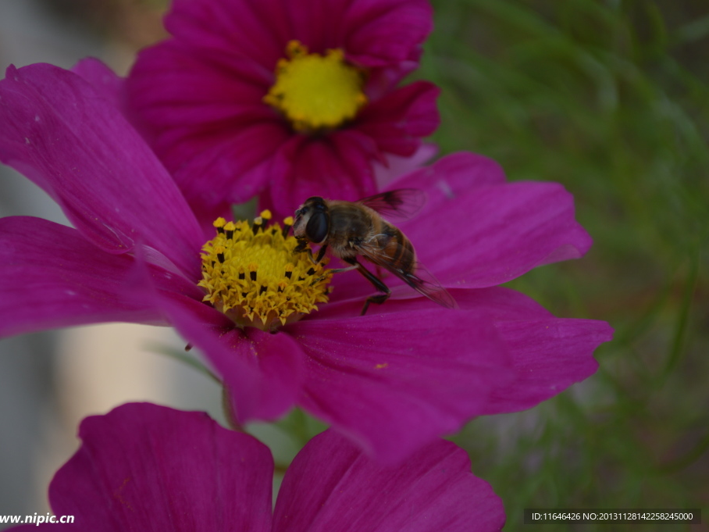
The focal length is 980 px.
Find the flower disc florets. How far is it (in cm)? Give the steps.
Position in the image: (261, 274)
Edges: (203, 247), (326, 301)
Apparent span = sqrt((326 - 203)**2 + (301 - 247)**2) = 134 px
Actual span ~ 1.4 cm
Depth = focal length * actual span / apparent span = 980 * 1.4 / 134 = 10.2 cm
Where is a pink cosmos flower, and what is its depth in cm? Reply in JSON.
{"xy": [306, 355], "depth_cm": 9.7}
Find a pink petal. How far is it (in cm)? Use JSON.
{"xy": [35, 281], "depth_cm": 8.6}
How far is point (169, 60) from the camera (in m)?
0.11
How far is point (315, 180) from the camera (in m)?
0.11
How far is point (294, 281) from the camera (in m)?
0.10
